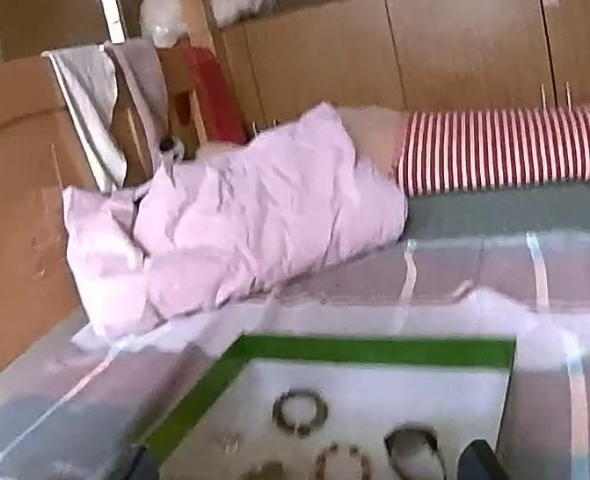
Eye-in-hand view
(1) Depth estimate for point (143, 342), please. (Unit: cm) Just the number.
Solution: 74.2
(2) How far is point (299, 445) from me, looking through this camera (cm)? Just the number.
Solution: 46.5
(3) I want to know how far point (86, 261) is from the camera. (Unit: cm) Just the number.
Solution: 80.6
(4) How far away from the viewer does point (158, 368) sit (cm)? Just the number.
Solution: 66.3
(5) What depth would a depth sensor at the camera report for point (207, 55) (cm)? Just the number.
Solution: 134.0
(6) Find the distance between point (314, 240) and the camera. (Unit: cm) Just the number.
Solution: 82.4
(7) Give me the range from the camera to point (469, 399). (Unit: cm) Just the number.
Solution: 45.6
